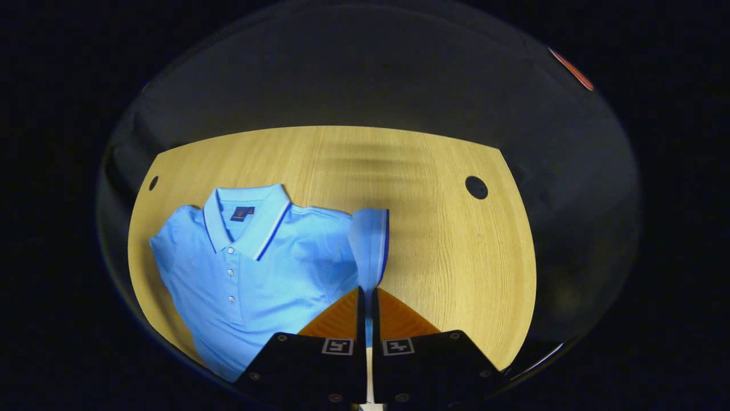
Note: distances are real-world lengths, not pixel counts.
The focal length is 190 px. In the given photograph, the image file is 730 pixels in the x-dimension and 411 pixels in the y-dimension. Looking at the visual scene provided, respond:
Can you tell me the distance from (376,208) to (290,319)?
21.6 cm

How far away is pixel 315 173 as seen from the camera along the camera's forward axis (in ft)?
0.944

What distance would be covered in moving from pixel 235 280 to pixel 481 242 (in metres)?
0.377

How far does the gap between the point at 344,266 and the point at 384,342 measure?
165 mm

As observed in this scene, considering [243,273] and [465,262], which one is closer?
[243,273]

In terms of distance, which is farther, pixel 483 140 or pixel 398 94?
pixel 483 140

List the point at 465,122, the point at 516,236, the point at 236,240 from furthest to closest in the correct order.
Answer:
1. the point at 465,122
2. the point at 516,236
3. the point at 236,240

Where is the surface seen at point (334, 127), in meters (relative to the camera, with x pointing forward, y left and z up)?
(0.346, 0.067, 0.199)

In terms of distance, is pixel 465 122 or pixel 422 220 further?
pixel 465 122

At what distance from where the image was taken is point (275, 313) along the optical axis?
180mm

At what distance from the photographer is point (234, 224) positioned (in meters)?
0.231

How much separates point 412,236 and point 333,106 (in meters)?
0.301

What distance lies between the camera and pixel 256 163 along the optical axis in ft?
0.957

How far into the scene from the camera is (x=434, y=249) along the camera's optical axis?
9.41 inches

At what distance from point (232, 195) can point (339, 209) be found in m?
0.193

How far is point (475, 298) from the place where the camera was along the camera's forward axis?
20.2 cm

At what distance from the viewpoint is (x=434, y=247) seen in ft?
0.788

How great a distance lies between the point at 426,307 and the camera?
0.199m

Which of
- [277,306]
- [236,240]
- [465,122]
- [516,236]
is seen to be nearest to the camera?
[277,306]

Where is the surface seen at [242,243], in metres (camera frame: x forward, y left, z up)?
(0.214, 0.178, -0.054)

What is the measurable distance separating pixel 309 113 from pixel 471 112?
0.334 metres

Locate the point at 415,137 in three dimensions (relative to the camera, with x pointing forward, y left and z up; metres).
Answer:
(0.347, -0.104, 0.173)

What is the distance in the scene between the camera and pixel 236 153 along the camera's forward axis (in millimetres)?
301
